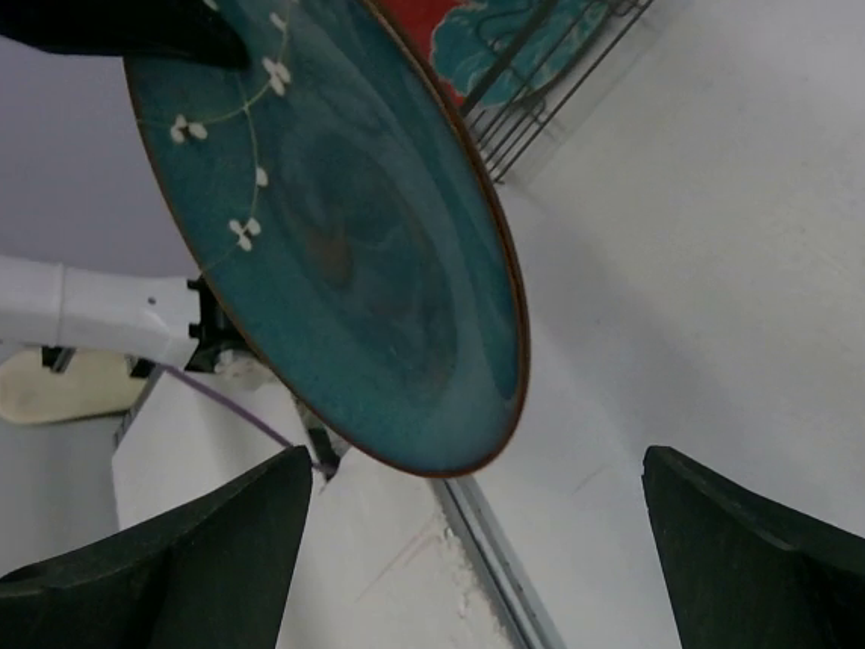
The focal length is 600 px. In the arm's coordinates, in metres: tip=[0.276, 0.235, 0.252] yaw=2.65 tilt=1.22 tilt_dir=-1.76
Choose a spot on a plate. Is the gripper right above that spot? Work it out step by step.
Plate: at (356, 244)
Spot straight below the gripper: (768, 496)
Gap right in the picture: about -0.072 m
Gap up in the picture: about 0.091 m
Picture right, in the arm's axes = (cos(yaw), sin(yaw)) = (cos(2.65), sin(2.65)) = (-0.882, 0.472)
Picture up, in the arm's axes = (-sin(yaw), cos(yaw)) = (-0.472, -0.882)
Move = gap right * picture right + gap up * picture up = -0.072 * (-0.882, 0.472) + 0.091 * (-0.472, -0.882) = (0.021, -0.114) m
New position = tip + move = (0.276, 0.235) + (0.021, -0.114) = (0.297, 0.121) m
Distance to move = sqrt(0.021^2 + (-0.114)^2) = 0.116 m
Lined up (within 0.02 m)? 0.116 >= 0.02, so no
